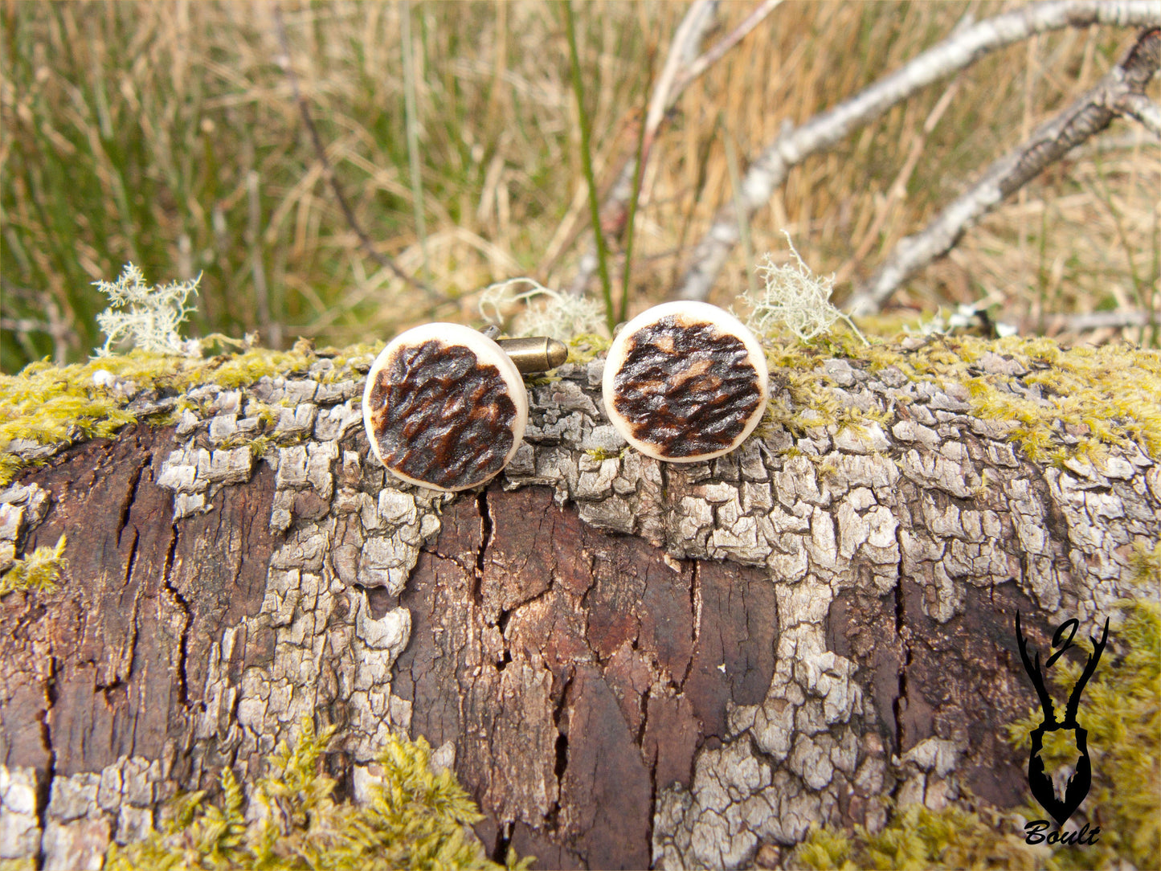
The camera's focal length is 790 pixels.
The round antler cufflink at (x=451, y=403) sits 0.092 metres from the camera.
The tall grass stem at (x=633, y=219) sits 0.128 metres from the camera.
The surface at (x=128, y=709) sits 0.081 metres from the camera.
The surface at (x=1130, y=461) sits 0.090 metres from the camera.
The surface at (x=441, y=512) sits 0.091 metres from the camera.
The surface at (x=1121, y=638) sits 0.082 metres from the camera.
